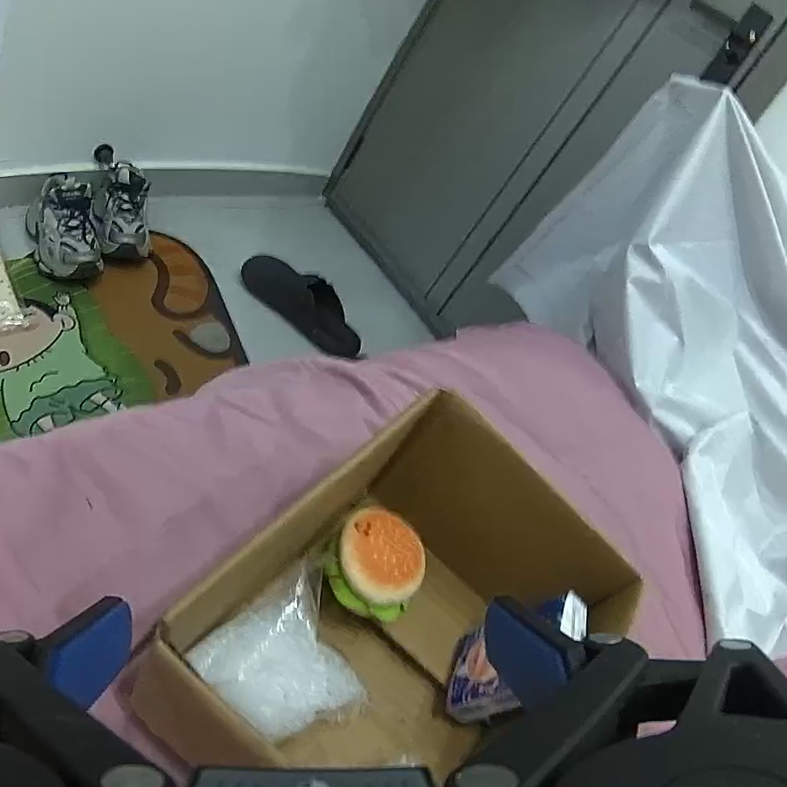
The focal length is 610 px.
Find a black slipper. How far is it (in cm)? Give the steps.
Position in the image: (305, 313)
Edges: (251, 256), (361, 347)
Size in the image = sqrt((361 - 251)^2 + (347 - 256)^2) = 143 px
Physical size ≈ 28.8 cm
Distance from the camera = focal length * physical size / size in the image = 610 * 28.8 / 143 = 122.9 cm
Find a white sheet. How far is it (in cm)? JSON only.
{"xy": [748, 341], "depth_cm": 61.2}
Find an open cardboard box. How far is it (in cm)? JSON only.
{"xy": [488, 471], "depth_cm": 30.8}
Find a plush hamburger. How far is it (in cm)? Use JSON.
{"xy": [378, 564], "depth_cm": 28.8}
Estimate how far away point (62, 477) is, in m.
0.286
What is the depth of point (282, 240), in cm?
132.6
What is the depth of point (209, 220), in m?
1.265
